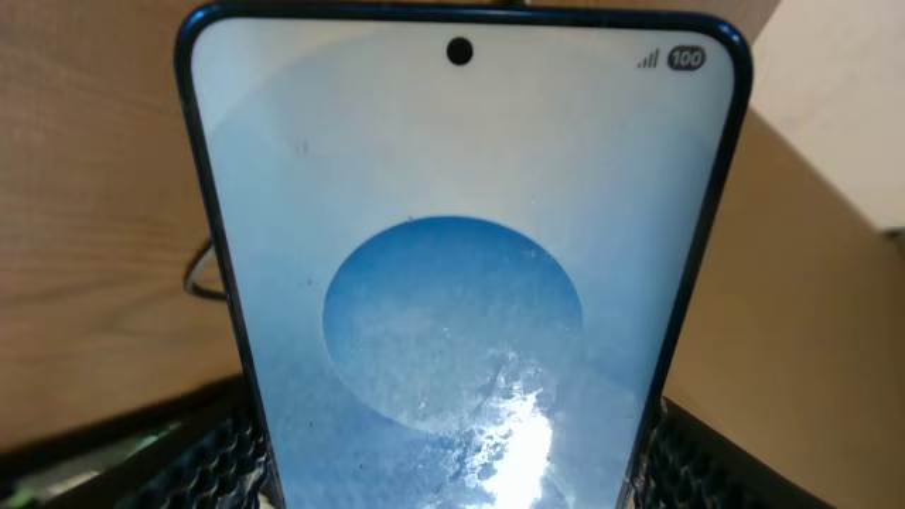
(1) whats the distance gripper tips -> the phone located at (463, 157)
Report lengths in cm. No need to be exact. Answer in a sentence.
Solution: The phone located at (463, 157) sits 6 cm from the gripper's fingertips.
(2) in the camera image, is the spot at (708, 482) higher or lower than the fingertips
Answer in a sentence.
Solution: The spot at (708, 482) is lower in the camera image.
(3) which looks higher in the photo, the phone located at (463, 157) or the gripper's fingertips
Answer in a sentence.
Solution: In the photo, the phone located at (463, 157) appears higher than the gripper's fingertips.
